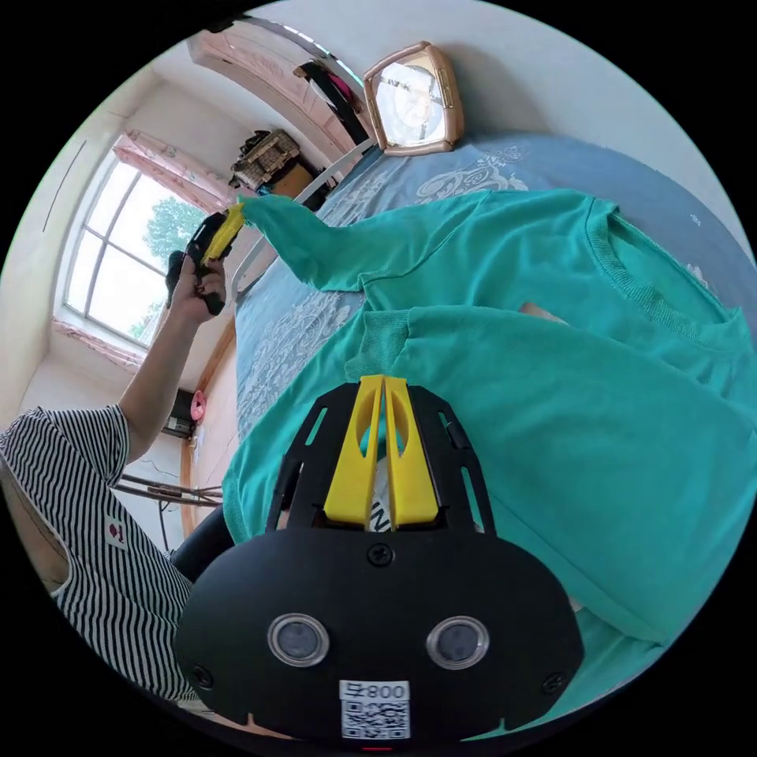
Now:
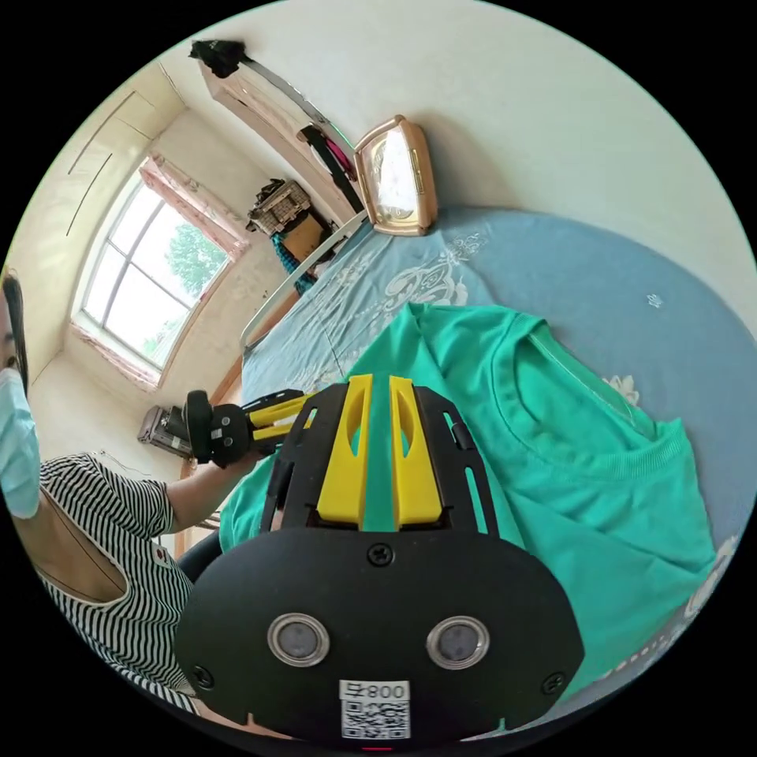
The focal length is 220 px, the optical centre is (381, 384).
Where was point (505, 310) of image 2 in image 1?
[581, 194]
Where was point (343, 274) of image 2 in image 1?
[352, 195]
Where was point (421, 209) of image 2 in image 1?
[448, 123]
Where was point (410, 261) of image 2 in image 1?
[441, 169]
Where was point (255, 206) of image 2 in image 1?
[239, 158]
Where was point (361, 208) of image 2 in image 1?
[366, 138]
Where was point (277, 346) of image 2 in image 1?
[277, 279]
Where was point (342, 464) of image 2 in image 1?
moved
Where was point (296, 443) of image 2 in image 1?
on the gripper
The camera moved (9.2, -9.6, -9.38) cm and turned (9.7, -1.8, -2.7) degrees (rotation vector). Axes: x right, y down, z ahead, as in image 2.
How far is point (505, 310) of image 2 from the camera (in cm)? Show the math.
In image 1: (581, 194)
Lens distortion: too large to triangulate
Depth ≈ 25.6 cm
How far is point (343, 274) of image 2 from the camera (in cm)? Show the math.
In image 1: (352, 195)
Lens distortion: too large to triangulate
Depth ≈ 71.2 cm
